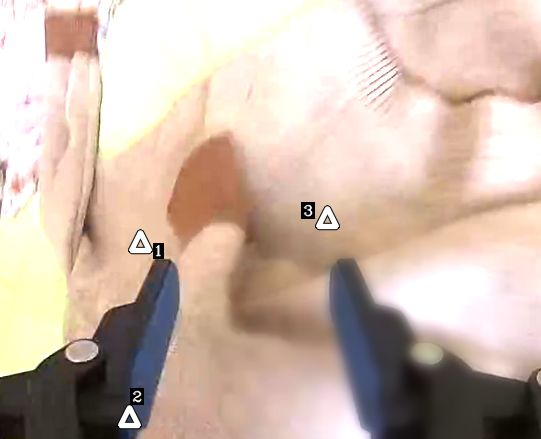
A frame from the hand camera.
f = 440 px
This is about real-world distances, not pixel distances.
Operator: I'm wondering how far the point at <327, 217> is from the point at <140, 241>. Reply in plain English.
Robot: I'd say 14.5 cm.
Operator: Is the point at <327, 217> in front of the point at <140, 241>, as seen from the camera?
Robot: yes
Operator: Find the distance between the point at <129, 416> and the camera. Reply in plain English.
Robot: Close to 6.8 cm.
